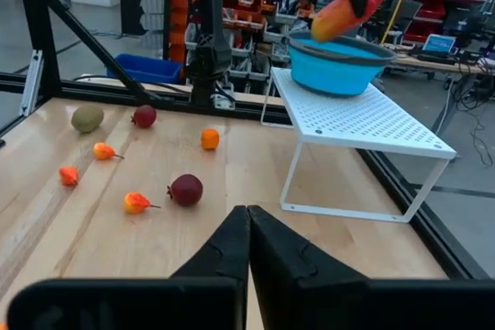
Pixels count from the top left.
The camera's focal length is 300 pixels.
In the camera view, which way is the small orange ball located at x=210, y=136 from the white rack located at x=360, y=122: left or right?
left
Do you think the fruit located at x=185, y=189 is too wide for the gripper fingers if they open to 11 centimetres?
no
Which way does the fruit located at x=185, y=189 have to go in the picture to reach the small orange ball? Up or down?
up
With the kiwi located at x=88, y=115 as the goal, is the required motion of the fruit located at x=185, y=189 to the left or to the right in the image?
left
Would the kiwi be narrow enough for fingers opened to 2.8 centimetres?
no
